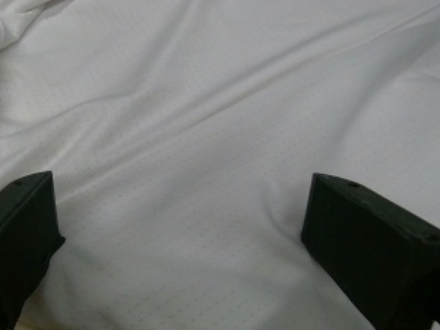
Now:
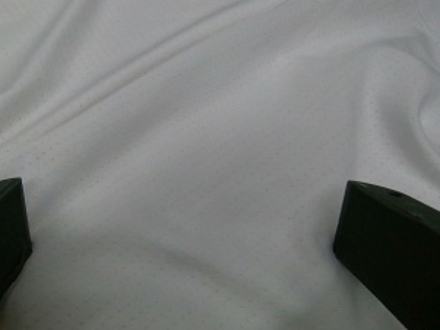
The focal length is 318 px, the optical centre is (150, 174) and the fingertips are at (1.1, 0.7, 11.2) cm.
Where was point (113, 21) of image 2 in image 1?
[221, 35]
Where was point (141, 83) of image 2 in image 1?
[254, 97]
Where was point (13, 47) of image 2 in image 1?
[125, 52]
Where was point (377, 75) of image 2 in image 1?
out of view
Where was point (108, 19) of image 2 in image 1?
[216, 33]
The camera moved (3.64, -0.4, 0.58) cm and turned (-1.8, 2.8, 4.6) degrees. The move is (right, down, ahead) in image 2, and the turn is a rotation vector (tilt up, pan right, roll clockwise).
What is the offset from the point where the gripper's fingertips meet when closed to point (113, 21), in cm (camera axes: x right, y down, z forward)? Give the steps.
Same point in image 1: (221, 35)
Lens distortion: small
With the camera's turn undone = (221, 35) rotated by (1.8, -2.8, -4.6) degrees = (194, 20)
Shift in x = 194 − 113 = 81 px
Pixels from centre = 194 − 150 = 44 px
Depth = (focal length × move right − pixels from centre × move ahead) / shift = (318 × 3.64 − 44 × 0.58) / 81 = (1157.52 − 25.52) / 81 = 1132 / 81 = 14.0 cm
Right of the camera = (x − centre x) × depth / focal length = (113 − 150) × 14.0 / 318 = -1.6 cm
Down from the camera = (y − centre y) × depth / focal length = (21 − 174) × 14.0 / 318 = -6.7 cm
From the fingertips = (right, down, depth) − fingertips = (-1.6, -6.7, 14.0) − (1.1, 0.7, 11.2) = (-2.7, -7.4, 2.8) cm
Would closing now pinch that exact spot? no
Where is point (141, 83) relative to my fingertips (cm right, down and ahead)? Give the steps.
Same point in image 1: (254, 97)
Lens distortion: small
With the camera's turn undone = (254, 97) rotated by (1.8, -2.8, -4.6) degrees = (231, 80)
Shift in x = 231 − 141 = 90 px
Pixels from centre = 231 − 150 = 81 px
Depth = (focal length × move right − pixels from centre × move ahead) / shift = (318 × 3.64 − 81 × 0.58) / 90 = (1157.52 − 46.98) / 90 = 1110.54 / 90 = 12.3 cm
Right of the camera = (x − centre x) × depth / focal length = (141 − 150) × 12.3 / 318 = -0.3 cm
Down from the camera = (y − centre y) × depth / focal length = (83 − 174) × 12.3 / 318 = -3.5 cm
From the fingertips = (right, down, depth) − fingertips = (-0.3, -3.5, 12.3) − (1.1, 0.7, 11.2) = (-1.4, -4.2, 1.1) cm
Would closing now pinch that exact spot? no
